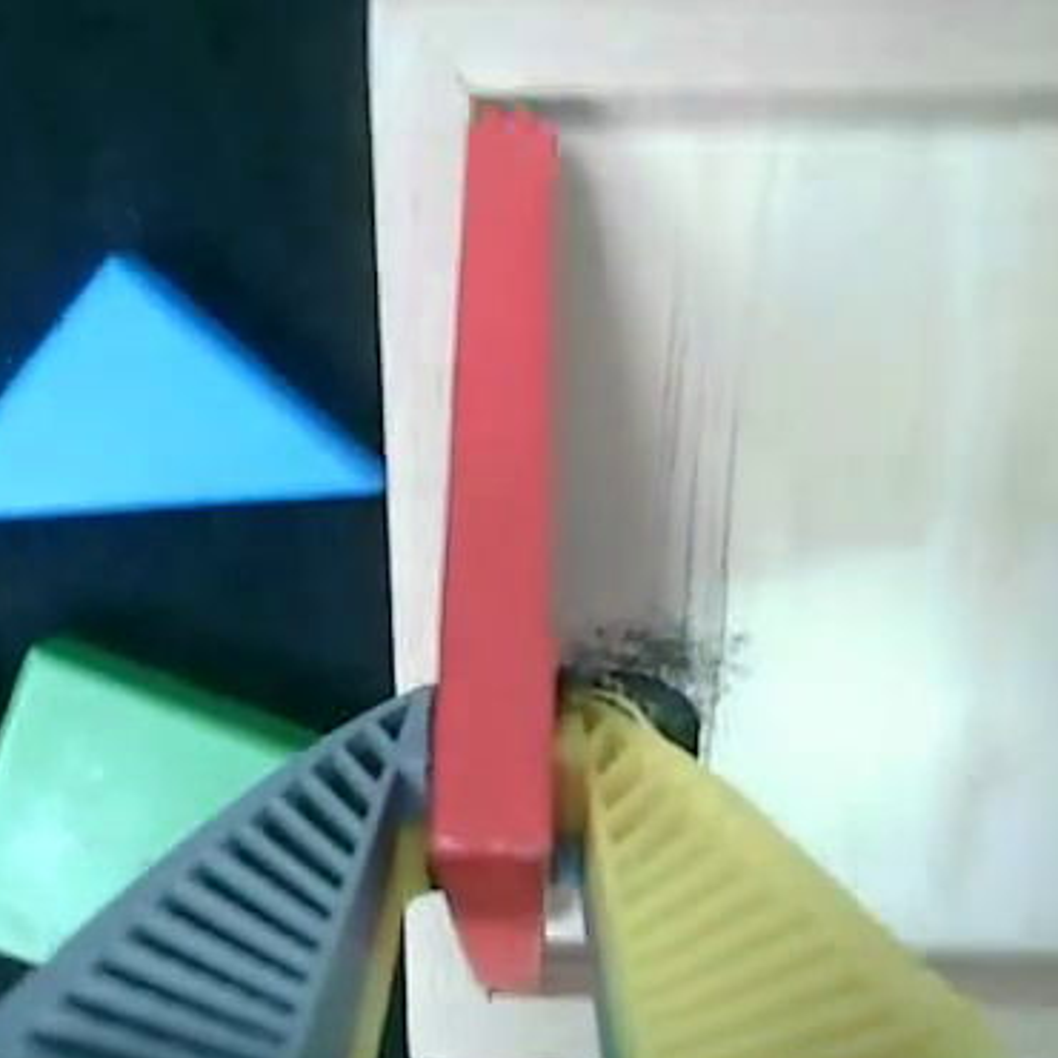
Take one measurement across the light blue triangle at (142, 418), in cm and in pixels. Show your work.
Actual span ≈ 2.4 cm
Edges: (132, 262), (148, 511)
Apparent span = sqrt((148 - 132)^2 + (511 - 262)^2) = 250 px
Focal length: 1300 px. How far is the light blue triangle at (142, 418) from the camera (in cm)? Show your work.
Depth = focal length * actual span / apparent span = 1300 * 2.4 / 250 = 12.5 cm
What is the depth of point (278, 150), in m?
0.123
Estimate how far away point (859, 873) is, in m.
0.145
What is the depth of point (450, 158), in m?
0.120
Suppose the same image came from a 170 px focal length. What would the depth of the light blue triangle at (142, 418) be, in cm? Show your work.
Depth = focal length * actual span / apparent span = 170 * 2.4 / 250 = 1.6 cm
